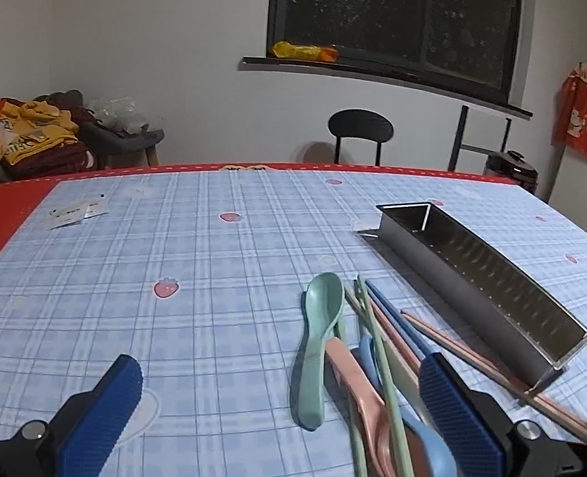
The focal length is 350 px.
Q1. Tell me the distance from the viewpoint to pixel (85, 67).
A1. Estimated at 100.9 centimeters.

Q2. Distance of pixel (206, 467) relative to pixel (235, 18)?
A2. Around 133.4 centimeters.

Q3. Give the depth of pixel (515, 368) relative to the camera.
A3. 24.4 centimeters, roughly.

Q4. Report the depth value at pixel (206, 467).
A4. 16.8 centimeters or so.

Q5. How far is pixel (354, 46) from where the picture was taken?
A5. About 133.8 centimeters.

